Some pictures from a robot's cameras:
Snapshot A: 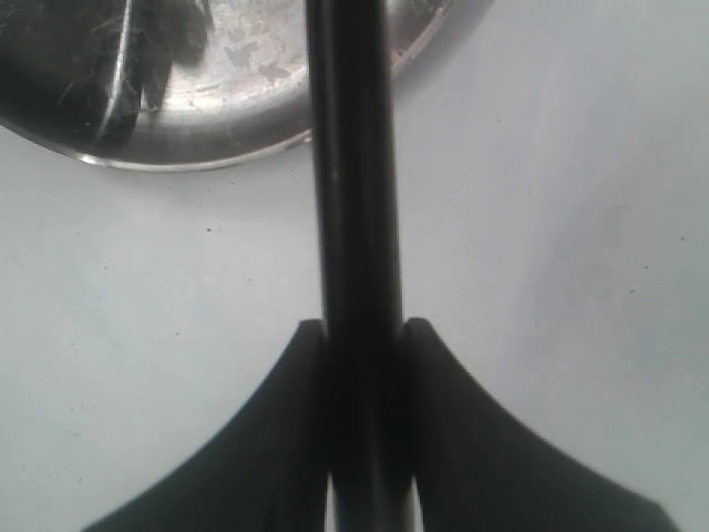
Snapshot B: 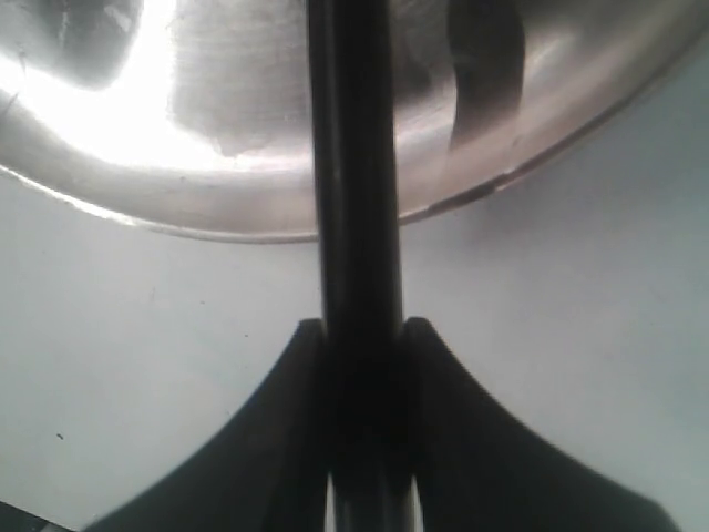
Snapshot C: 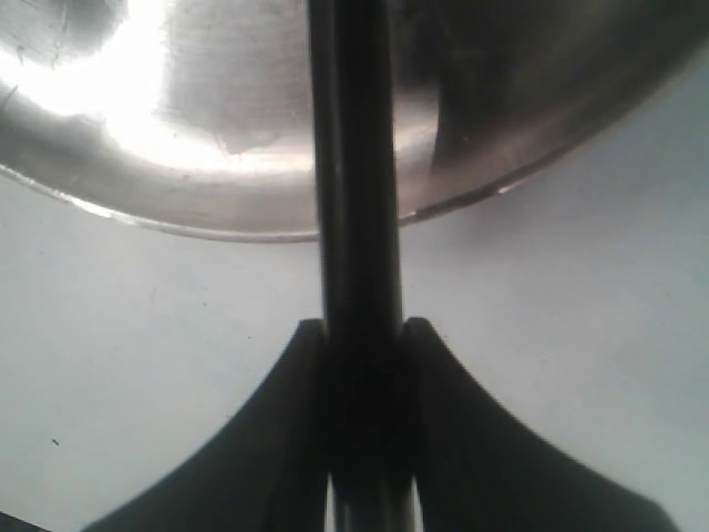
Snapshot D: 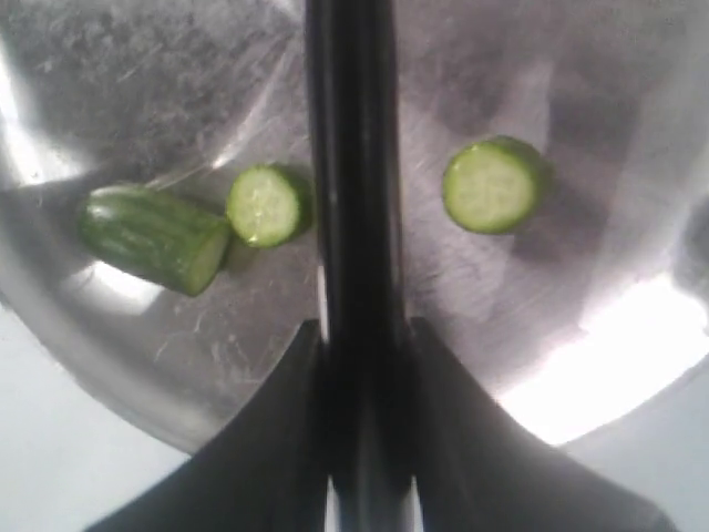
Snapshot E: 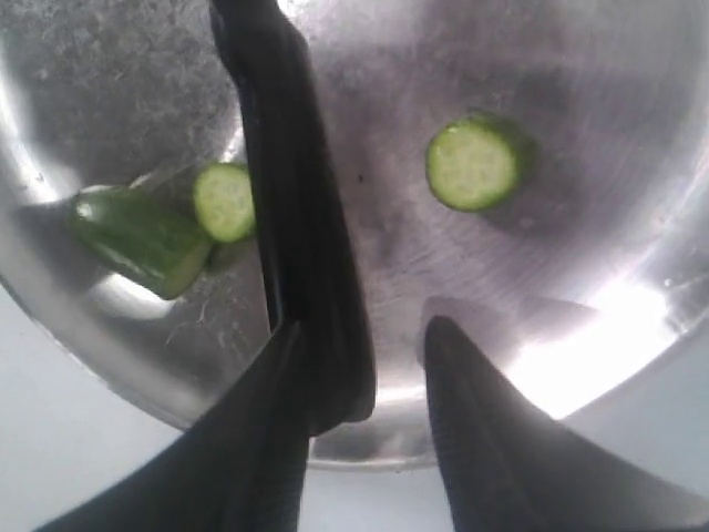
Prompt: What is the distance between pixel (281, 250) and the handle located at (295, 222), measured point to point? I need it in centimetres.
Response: about 0.8 centimetres

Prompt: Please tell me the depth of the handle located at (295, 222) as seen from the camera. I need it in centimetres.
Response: about 13.8 centimetres

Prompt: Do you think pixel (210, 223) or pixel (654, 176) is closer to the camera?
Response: pixel (654, 176)

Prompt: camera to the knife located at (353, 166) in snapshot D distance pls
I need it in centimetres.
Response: about 9.8 centimetres

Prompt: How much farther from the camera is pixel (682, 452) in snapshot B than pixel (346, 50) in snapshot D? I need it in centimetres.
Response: 7.9 centimetres

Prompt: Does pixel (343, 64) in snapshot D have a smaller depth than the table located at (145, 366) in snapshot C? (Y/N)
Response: Y

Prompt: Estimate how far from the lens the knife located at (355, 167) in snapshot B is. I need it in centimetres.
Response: about 9.9 centimetres

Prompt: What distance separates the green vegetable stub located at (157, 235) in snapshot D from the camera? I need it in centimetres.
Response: about 15.5 centimetres

